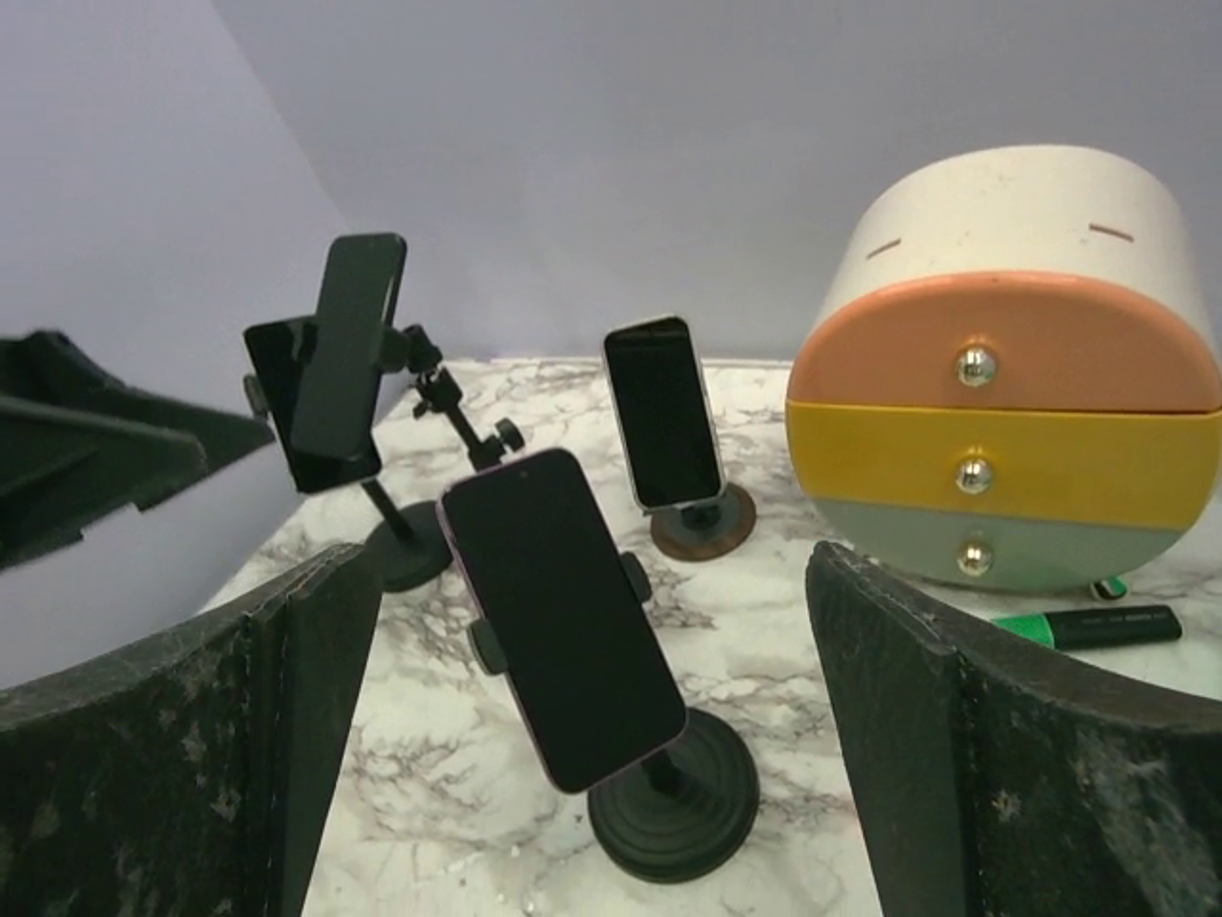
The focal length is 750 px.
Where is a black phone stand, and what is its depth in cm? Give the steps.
Location: (694, 533)
Edge pixels: (657, 546), (755, 509)
Apparent span = sqrt((755 - 657)^2 + (546 - 509)^2) = 105 px
Actual span ≈ 9.1 cm
Depth = focal length * actual span / apparent span = 750 * 9.1 / 105 = 65.0 cm
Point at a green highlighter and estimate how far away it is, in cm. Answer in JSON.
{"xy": [1089, 629], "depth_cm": 46.8}
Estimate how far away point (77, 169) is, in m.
0.711
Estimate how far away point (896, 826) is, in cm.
10.2
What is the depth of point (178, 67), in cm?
78.0
